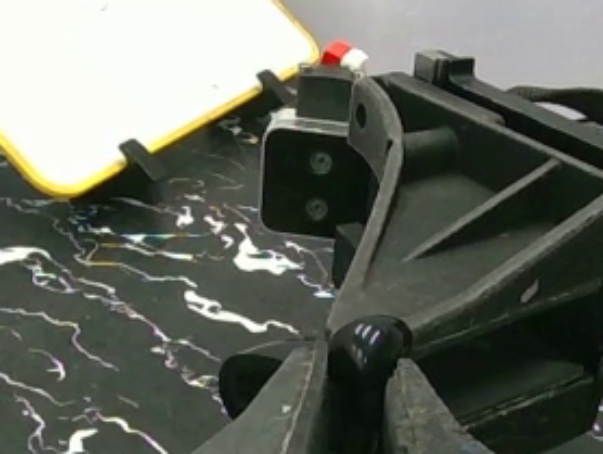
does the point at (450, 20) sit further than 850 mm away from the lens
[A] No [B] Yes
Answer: A
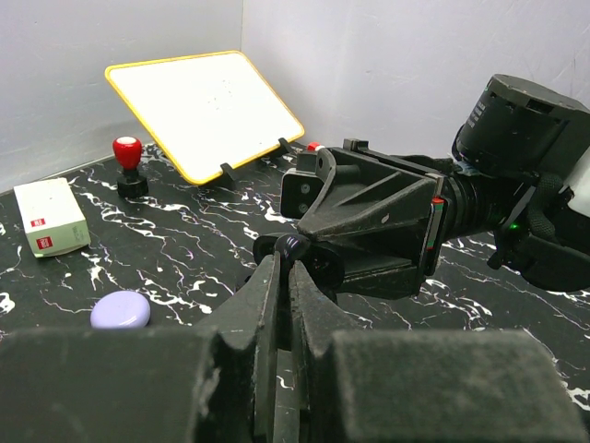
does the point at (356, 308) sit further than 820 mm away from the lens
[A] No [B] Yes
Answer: A
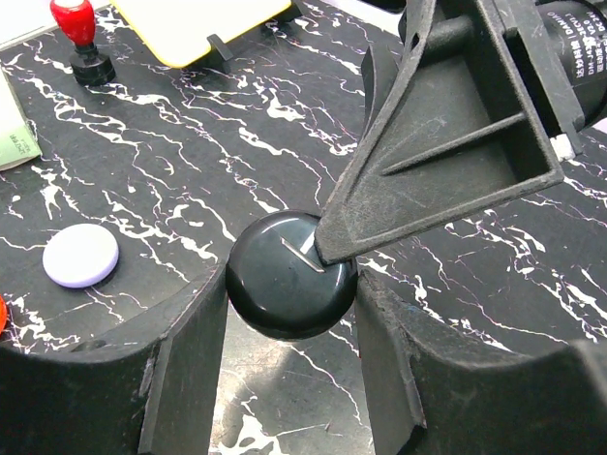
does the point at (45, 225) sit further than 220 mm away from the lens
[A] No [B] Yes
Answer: B
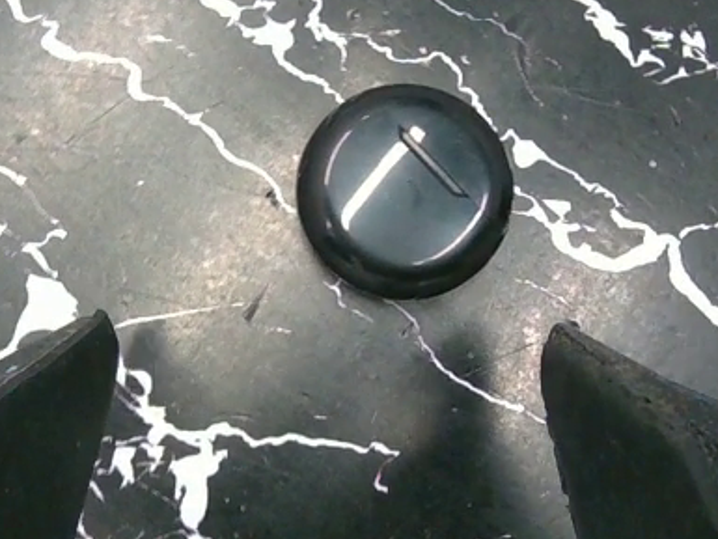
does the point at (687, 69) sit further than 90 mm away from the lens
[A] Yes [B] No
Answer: A
